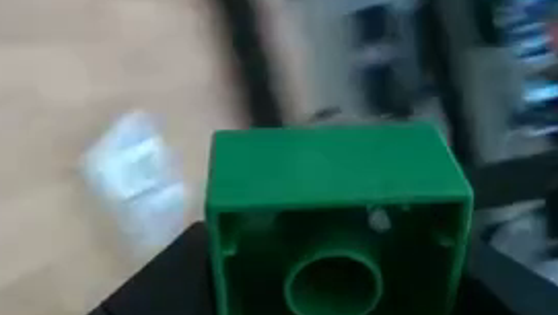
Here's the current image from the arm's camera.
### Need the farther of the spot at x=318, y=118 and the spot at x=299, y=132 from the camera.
the spot at x=318, y=118

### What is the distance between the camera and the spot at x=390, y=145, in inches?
3.7 inches

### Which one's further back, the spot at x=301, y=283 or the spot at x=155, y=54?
the spot at x=155, y=54

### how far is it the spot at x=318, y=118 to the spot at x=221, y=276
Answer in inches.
28.0 inches

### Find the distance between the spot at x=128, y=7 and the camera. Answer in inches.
20.5 inches

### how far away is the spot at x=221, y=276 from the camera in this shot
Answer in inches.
3.3 inches

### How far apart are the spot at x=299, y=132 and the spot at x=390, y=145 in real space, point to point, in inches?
0.5 inches

